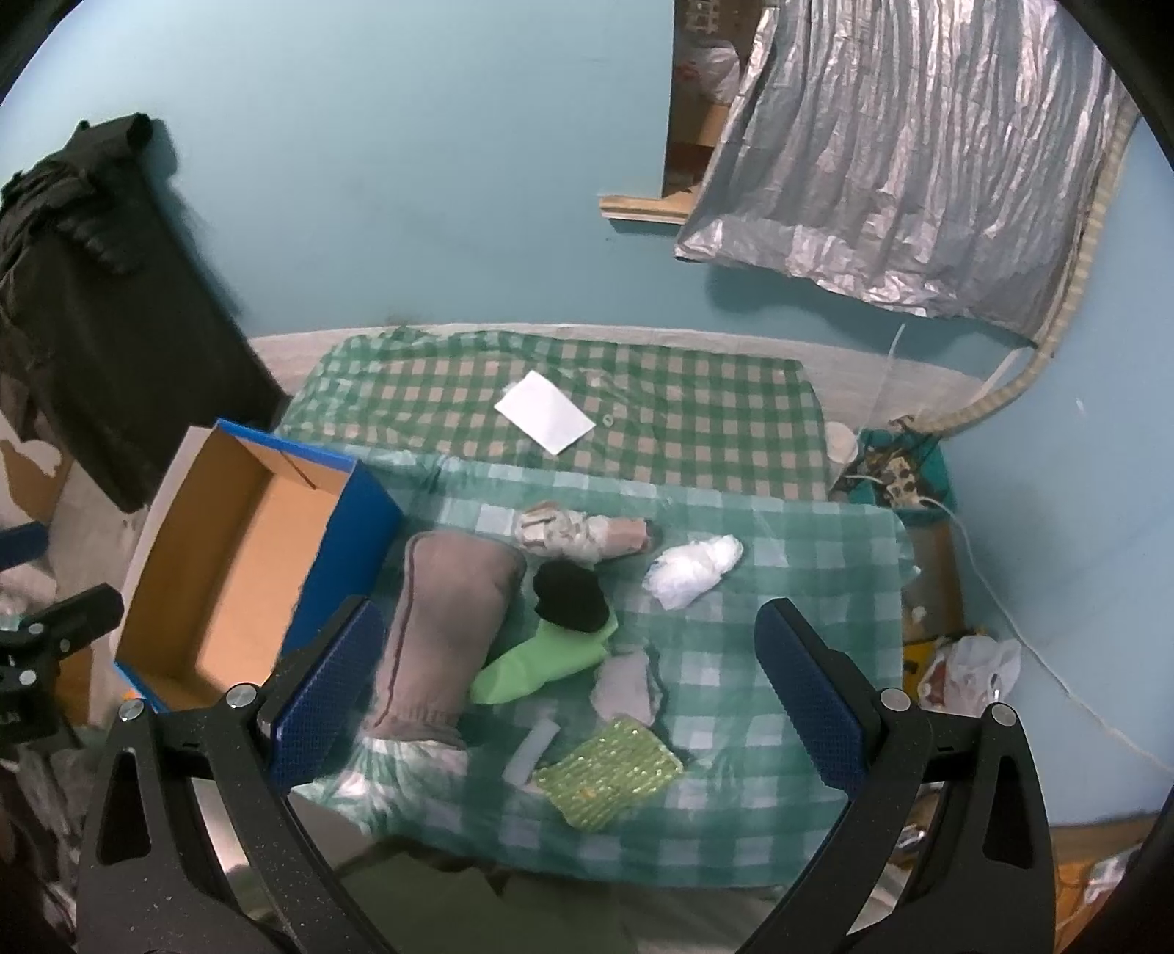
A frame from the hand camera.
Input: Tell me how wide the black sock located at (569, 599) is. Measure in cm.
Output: I'd estimate 7.1 cm.
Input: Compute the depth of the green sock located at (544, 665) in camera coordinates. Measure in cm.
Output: About 36.6 cm from the camera.
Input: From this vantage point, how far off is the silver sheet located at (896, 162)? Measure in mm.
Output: It's 445 mm away.
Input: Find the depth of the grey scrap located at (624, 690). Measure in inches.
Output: Around 13.2 in.
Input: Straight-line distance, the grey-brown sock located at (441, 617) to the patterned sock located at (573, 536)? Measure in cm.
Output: They're about 13.6 cm apart.
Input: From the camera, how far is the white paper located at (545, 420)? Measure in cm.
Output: Looks like 89.9 cm.
